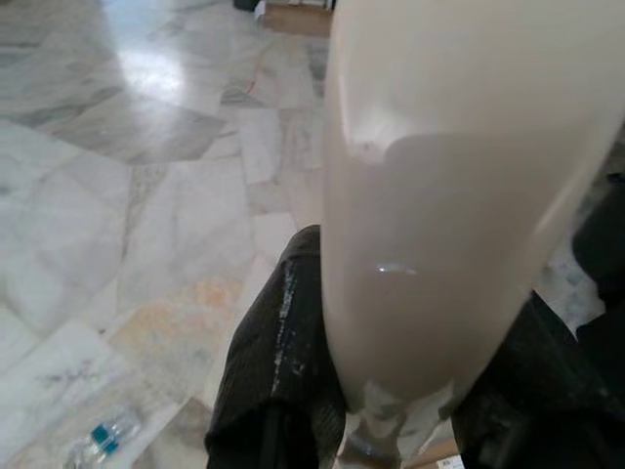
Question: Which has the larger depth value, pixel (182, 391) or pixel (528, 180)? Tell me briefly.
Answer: The farther one is pixel (182, 391).

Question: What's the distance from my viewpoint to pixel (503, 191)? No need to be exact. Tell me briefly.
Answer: Roughly 7 cm.

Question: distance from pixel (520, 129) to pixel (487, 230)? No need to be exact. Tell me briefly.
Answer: Estimated: 2 cm.

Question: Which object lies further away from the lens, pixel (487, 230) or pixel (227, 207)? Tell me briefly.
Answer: It would be pixel (227, 207).

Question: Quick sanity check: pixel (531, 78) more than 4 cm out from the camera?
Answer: Yes

